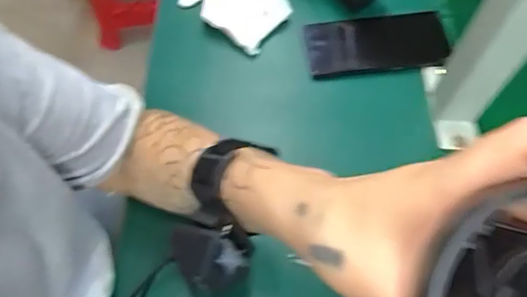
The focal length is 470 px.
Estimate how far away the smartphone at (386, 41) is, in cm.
53.6
